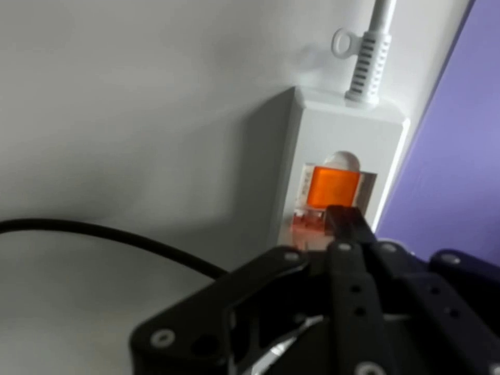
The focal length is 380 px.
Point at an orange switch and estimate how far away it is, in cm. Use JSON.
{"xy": [333, 188], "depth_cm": 17.6}
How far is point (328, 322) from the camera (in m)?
0.095
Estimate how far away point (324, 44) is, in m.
0.184
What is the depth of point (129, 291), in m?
0.251
